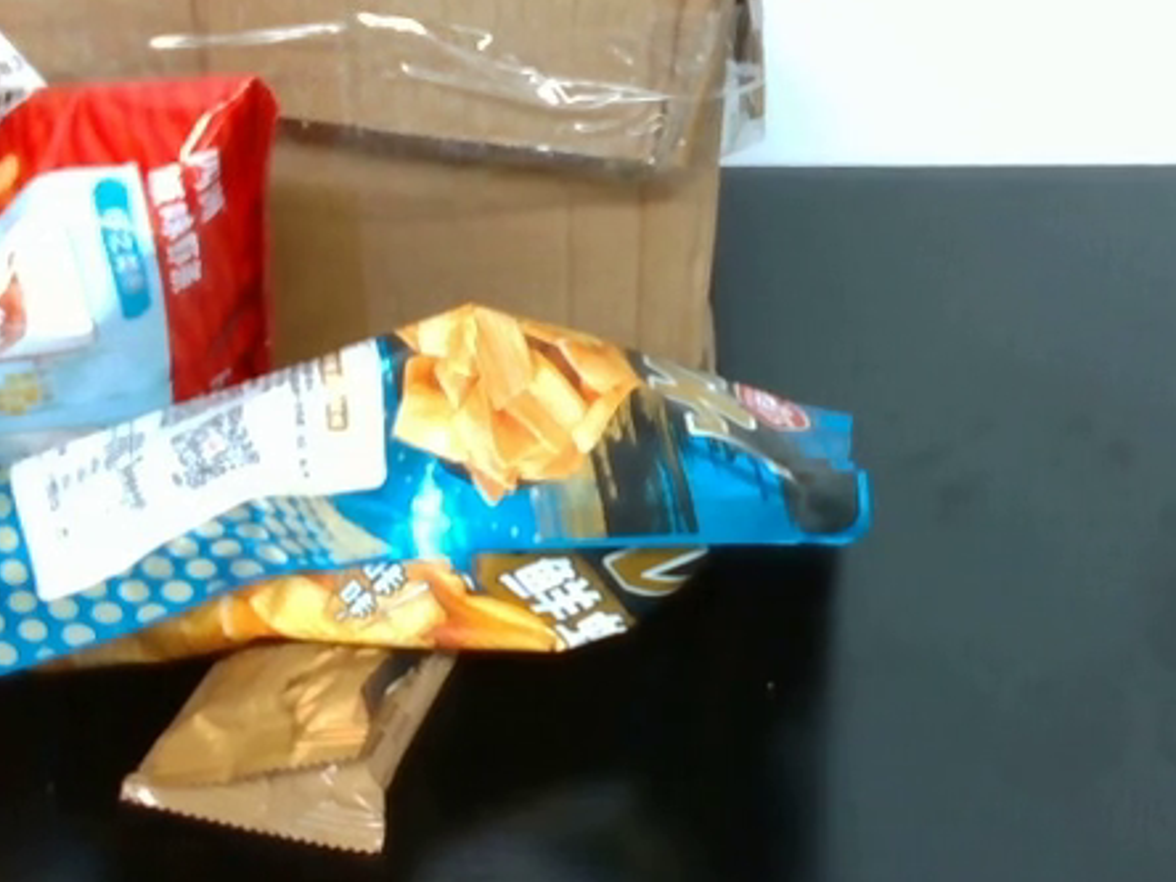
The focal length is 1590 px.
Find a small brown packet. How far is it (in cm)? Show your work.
Pixel: (287, 745)
Endpoints: (265, 831), (304, 645)
Size in the image = sqrt((304 - 265)**2 + (831 - 645)**2) = 190 px
Actual size ~ 4.4 cm
Distance = focal length * actual size / size in the image = 1590 * 4.4 / 190 = 36.8 cm
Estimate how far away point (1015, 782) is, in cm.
39.7
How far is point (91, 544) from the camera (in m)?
0.342
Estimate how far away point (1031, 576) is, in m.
0.452
